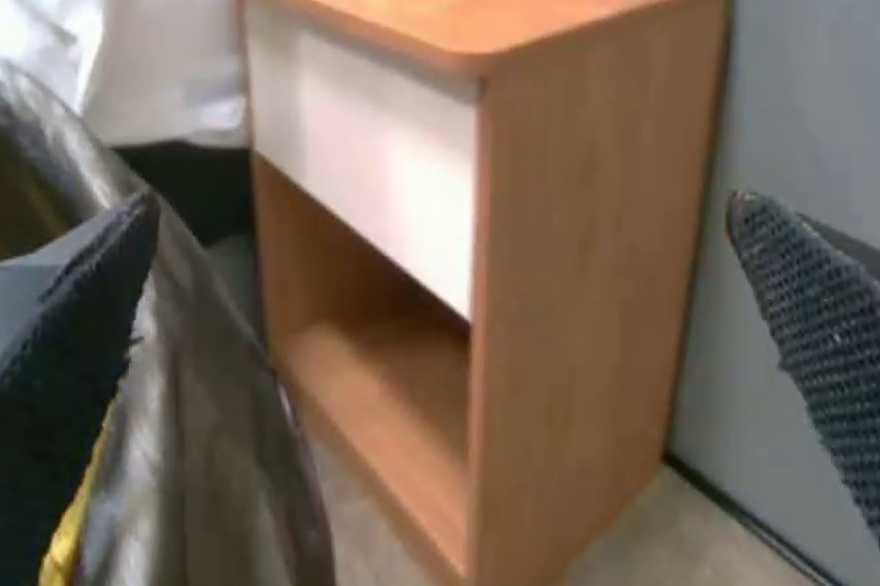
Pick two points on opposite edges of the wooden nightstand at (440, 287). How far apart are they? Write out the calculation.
Actual span ≈ 50.6 cm
Edge pixels: (265, 289), (688, 285)
Apparent span = √((688 - 265)² + (289 - 285)²) = 423 px
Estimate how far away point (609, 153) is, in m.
0.55
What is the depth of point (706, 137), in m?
0.64
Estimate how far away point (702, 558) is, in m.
0.68
